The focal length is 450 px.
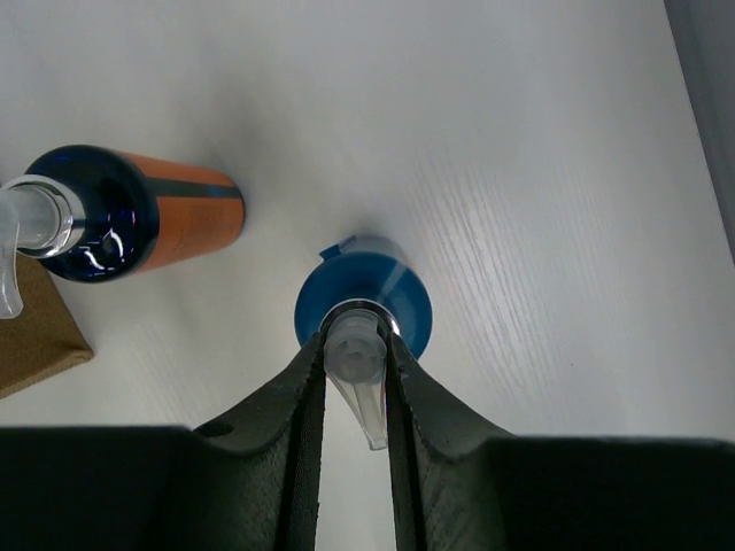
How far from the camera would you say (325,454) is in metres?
0.335

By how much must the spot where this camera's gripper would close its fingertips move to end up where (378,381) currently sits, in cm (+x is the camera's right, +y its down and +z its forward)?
(0.7, 1.0, -1.6)

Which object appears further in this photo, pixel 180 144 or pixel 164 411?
pixel 164 411

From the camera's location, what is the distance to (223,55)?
29.0cm

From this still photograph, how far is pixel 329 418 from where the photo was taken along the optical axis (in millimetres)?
329

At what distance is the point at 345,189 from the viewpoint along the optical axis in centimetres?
30.2

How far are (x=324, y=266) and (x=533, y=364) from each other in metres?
0.209

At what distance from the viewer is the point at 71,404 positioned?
33.3 centimetres

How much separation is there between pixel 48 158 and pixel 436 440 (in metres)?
0.177

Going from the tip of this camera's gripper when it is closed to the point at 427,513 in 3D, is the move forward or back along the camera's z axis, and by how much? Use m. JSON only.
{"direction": "back", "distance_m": 0.086}

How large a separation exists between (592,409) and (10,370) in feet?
1.265

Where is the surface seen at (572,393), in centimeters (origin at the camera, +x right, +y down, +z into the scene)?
(14.8, 8.2, 32.2)

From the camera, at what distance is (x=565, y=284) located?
12.17 inches

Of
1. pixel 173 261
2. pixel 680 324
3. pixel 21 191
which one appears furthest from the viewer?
pixel 680 324

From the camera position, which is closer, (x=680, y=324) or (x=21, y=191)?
(x=21, y=191)

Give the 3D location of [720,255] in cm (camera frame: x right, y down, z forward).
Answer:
(24.1, -1.6, 30.3)

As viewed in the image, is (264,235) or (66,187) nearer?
(66,187)

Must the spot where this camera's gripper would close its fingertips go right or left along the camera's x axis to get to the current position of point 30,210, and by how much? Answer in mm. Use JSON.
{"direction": "left", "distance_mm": 100}

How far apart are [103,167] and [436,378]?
0.243 metres

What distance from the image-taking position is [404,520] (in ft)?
0.309

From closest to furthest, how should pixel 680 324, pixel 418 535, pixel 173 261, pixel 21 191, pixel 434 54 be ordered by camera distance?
1. pixel 418 535
2. pixel 21 191
3. pixel 173 261
4. pixel 434 54
5. pixel 680 324

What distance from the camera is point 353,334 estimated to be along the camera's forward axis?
13.2 cm

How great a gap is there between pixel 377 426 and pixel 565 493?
10.8 cm

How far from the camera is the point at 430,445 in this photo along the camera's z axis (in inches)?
2.54

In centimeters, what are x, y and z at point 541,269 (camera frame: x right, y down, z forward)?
(11.9, -0.7, 30.8)

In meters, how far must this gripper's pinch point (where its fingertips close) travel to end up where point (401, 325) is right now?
0.027

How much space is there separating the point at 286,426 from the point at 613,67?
1.035ft
